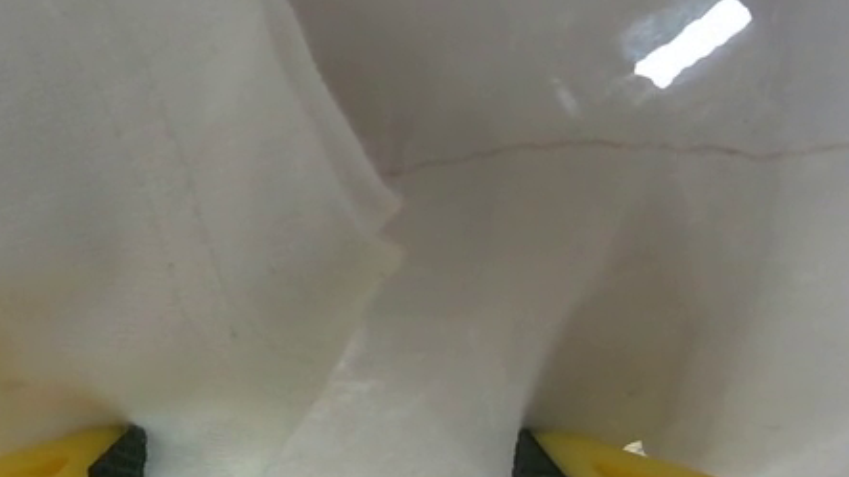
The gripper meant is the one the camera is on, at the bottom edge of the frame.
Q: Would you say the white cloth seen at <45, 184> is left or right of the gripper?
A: Easy: left.
